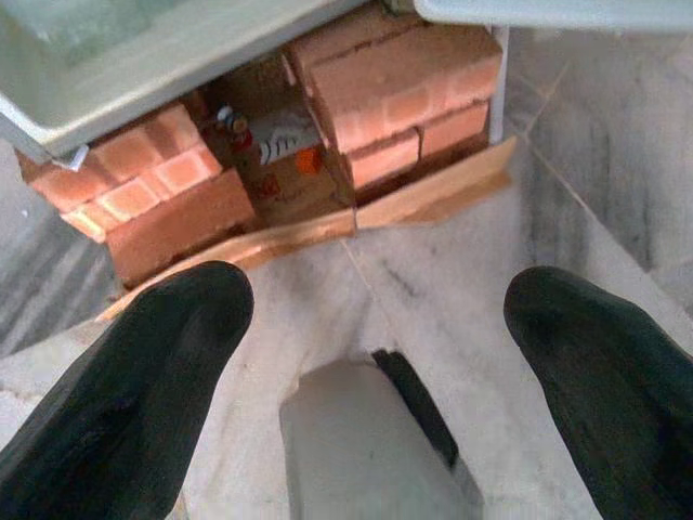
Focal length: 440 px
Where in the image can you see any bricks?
(402, 91)
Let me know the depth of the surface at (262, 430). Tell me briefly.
Roughly 53.5 cm from the viewpoint.
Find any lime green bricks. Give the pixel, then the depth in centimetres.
I can't find the lime green bricks in this picture.
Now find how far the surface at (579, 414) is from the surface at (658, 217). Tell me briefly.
65.2 cm
